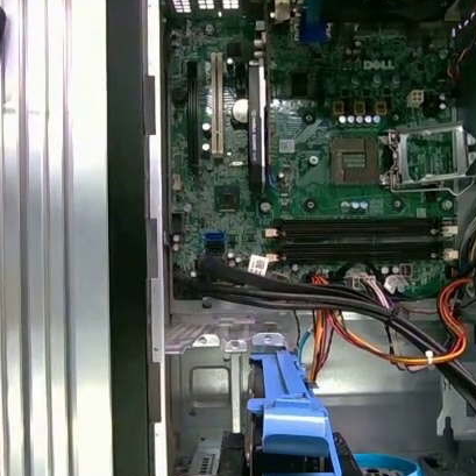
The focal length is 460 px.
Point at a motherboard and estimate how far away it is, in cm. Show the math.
Position in the image: (283, 173)
Endpoints: (311, 26), (311, 274)
Size in pixels = 274 - 26 = 248 px
Real size ~ 21.3 cm
Distance from the camera = focal length * real size / size in pixels = 460 * 21.3 / 248 = 39.5 cm
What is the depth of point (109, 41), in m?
0.24
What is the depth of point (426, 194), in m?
0.40
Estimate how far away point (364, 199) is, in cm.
39.6
